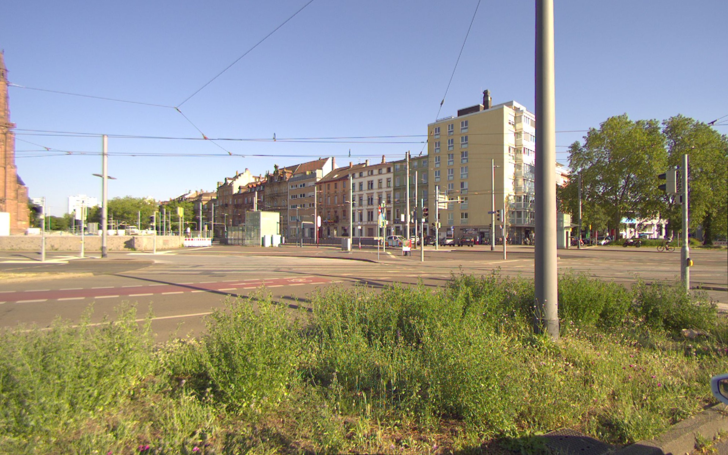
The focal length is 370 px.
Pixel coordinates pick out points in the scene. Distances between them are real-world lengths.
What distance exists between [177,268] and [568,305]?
14764 millimetres

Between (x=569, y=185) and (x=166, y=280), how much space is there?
211ft

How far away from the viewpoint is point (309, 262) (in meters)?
18.8

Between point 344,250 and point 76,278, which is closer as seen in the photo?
point 76,278

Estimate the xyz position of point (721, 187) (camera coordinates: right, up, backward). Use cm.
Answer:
(5111, 585, -5375)

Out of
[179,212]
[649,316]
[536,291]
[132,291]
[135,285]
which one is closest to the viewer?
[536,291]

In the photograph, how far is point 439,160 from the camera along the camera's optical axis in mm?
72042

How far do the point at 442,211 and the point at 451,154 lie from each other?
10.3 m

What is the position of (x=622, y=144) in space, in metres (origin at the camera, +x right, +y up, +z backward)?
(35.96, 11.55, -52.49)

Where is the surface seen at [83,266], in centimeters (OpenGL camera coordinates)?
(-1247, -155, -1645)

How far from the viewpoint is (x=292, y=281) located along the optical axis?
11.6m

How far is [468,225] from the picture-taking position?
6758 cm

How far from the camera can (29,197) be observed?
20.5 metres

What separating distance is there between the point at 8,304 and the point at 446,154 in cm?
6932

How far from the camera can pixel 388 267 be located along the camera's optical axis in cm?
1692

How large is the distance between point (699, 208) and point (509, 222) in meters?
32.5

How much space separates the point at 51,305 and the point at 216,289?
3.35 m

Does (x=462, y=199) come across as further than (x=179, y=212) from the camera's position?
Yes

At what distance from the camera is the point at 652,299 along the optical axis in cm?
600

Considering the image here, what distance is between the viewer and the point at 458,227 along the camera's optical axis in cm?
6912

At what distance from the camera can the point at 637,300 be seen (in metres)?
6.09

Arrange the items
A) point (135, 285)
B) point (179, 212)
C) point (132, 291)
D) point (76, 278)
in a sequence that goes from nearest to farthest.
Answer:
point (132, 291) < point (135, 285) < point (76, 278) < point (179, 212)

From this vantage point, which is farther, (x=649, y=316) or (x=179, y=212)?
(x=179, y=212)
